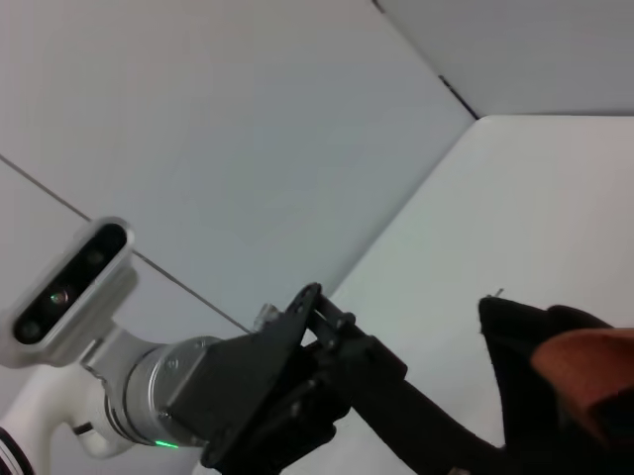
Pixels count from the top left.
Prompt: Checking: how far is point column 482, row 132 from my camera right now (millimeters)? Roughly is fine. Number only.
Response: 744

Prompt: Say which is nearer to the lens: point column 43, row 154 or point column 368, row 430.
Response: point column 368, row 430

Prompt: Checking: how far is point column 234, row 217 from my camera right now (millimeters)? Roughly is fine. Number only.
Response: 718

Prompt: Say the depth of point column 240, row 187. In millimeters, please. Roughly is fine. Number only.
Response: 713

Prompt: Tell me if point column 242, row 265 is nearer to the camera than 1700 millimetres. (yes/no)
Response: Yes.

